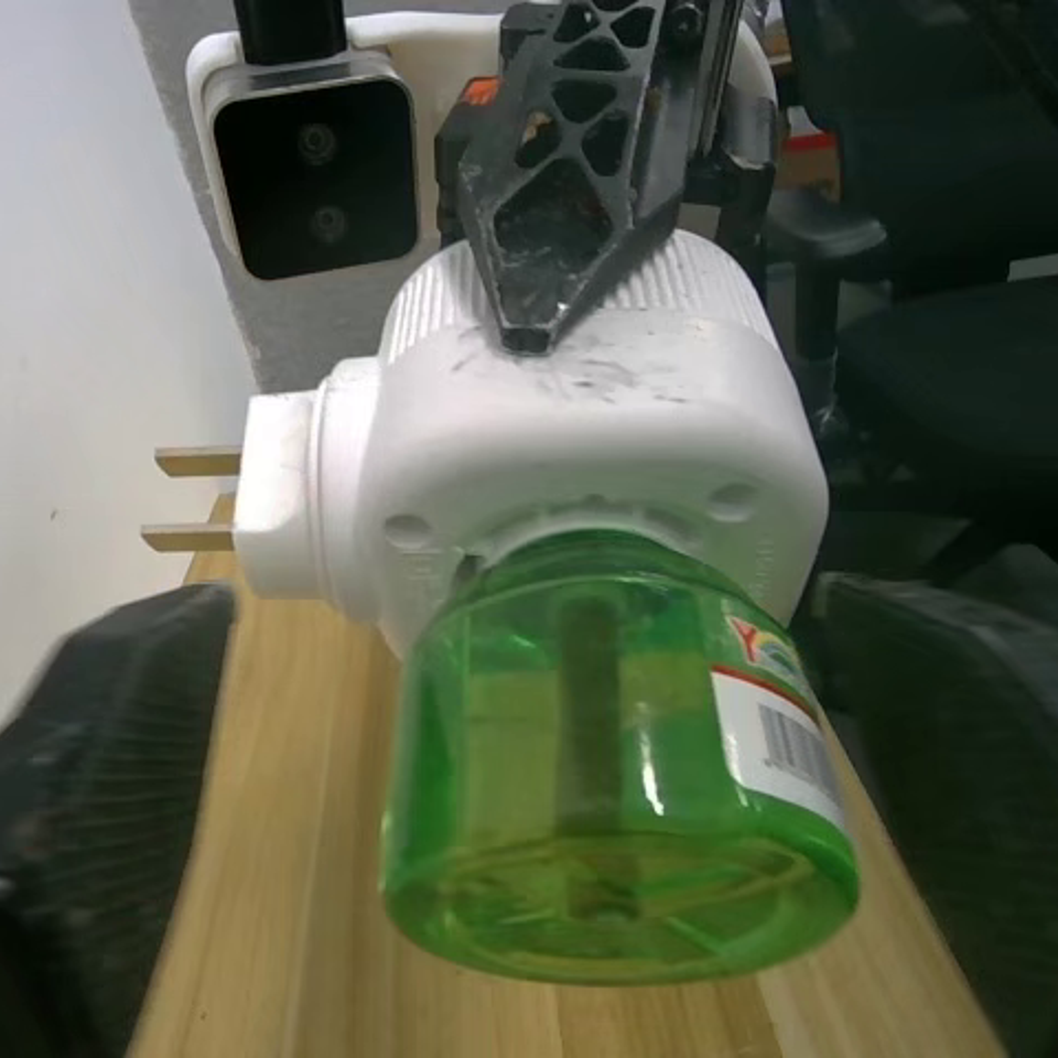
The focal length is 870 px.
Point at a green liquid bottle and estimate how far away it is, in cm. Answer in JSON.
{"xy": [624, 774], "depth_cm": 6.7}
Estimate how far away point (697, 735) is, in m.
0.069
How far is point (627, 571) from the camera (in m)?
0.080
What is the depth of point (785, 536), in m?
0.094
